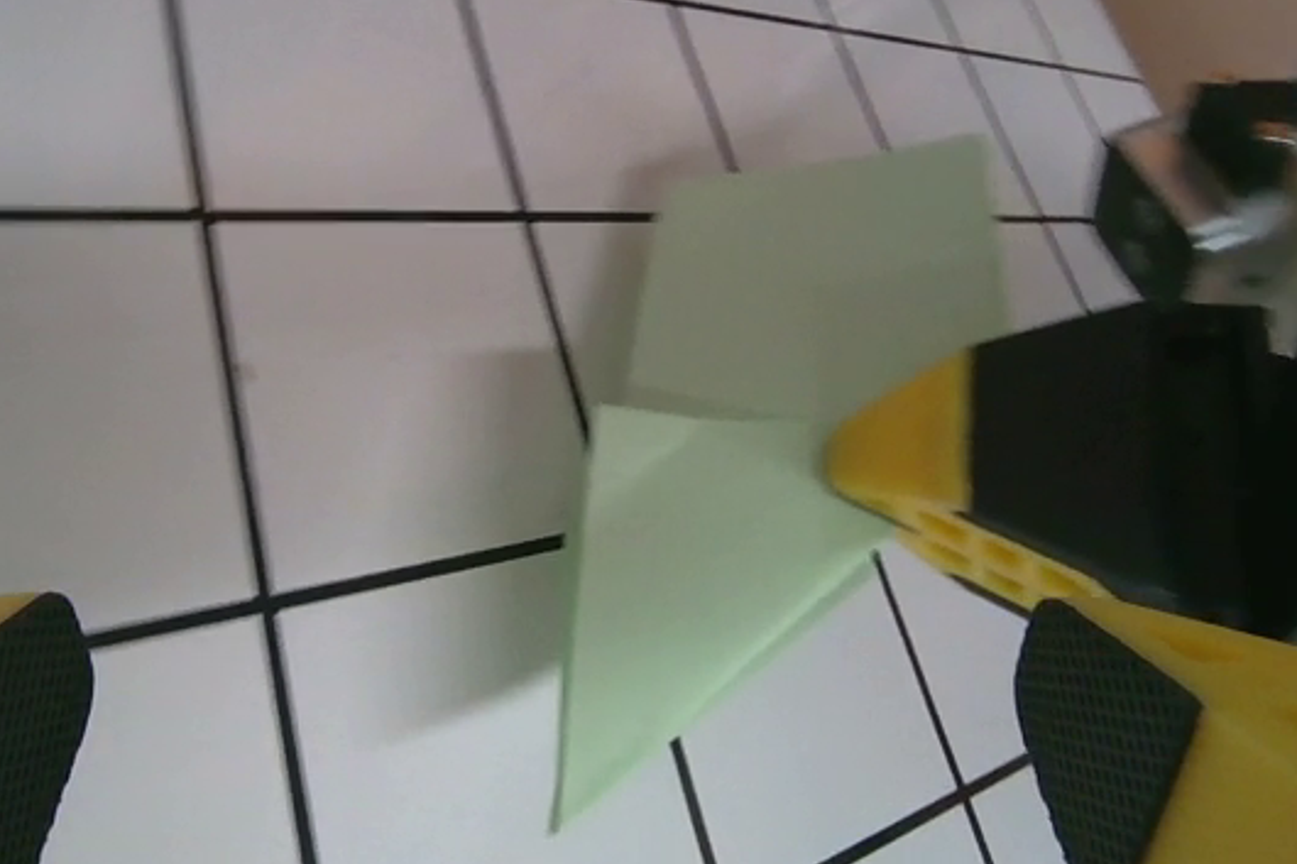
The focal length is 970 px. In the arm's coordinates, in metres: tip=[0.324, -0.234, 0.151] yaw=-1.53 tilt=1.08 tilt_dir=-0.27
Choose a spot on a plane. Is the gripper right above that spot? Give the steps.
Plane: pixel (715, 532)
Spot straight below the gripper: (203, 754)
Gap right in the image ≈ 0.090 m
Gap up in the image ≈ 0.045 m
Image right, in the arm's axes = (cos(yaw), sin(yaw)) = (cos(-1.53), sin(-1.53)) = (0.041, -0.999)
Image up, in the arm's axes = (-sin(yaw), cos(yaw)) = (0.999, 0.041)
Move = gap right × image right + gap up × image up = 0.090 × (0.041, -0.999) + 0.045 × (0.999, 0.041) = (0.049, -0.088) m
New position = tip + move = (0.324, -0.234) + (0.049, -0.088) = (0.373, -0.322) m
Distance to move = √(0.049² + (-0.088)²) = 0.101 m
Lined up (within 0.02 m)? 0.101 ≥ 0.02, so no
